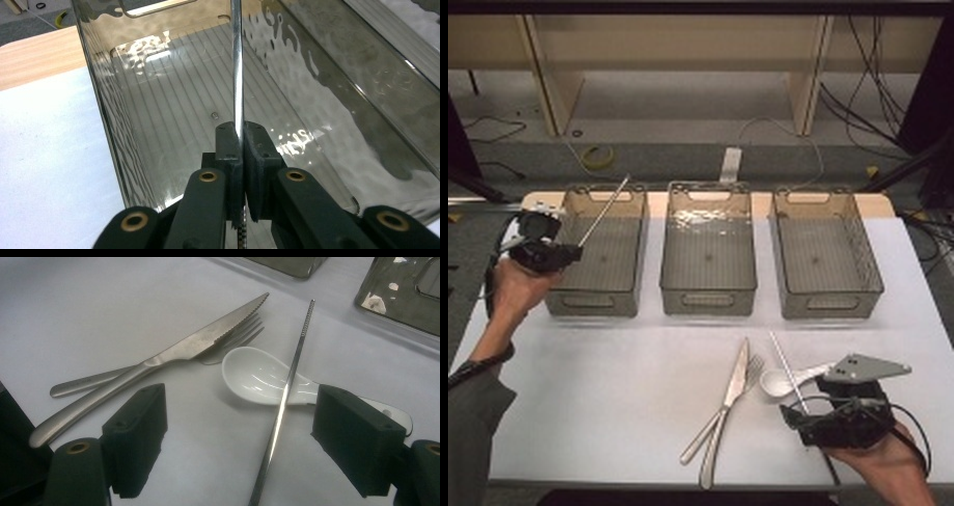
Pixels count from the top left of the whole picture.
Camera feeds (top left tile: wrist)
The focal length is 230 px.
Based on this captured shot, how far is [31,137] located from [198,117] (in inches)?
5.88

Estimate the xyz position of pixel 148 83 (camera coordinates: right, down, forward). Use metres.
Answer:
(-0.073, -0.042, 0.229)

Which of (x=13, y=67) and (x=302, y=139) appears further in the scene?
(x=13, y=67)

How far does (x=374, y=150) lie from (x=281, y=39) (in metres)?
0.115

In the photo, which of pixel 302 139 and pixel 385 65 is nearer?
pixel 385 65

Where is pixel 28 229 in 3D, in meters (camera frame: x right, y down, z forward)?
(-0.141, 0.078, 0.165)

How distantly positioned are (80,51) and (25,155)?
5.06 inches

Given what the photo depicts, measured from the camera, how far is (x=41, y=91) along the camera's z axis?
22.0 centimetres

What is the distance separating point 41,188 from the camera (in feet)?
0.587

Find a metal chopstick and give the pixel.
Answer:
(236, 72)

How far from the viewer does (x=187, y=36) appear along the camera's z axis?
26.1cm

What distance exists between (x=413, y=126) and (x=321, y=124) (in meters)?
0.062

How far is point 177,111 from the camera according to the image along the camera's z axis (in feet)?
0.705

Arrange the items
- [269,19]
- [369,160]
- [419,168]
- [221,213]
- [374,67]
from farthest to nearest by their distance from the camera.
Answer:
[269,19] → [374,67] → [369,160] → [419,168] → [221,213]

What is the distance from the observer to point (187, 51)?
9.88 inches

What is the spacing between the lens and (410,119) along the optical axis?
162 mm

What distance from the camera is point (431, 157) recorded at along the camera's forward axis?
158 millimetres

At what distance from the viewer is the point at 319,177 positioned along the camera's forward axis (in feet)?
0.622
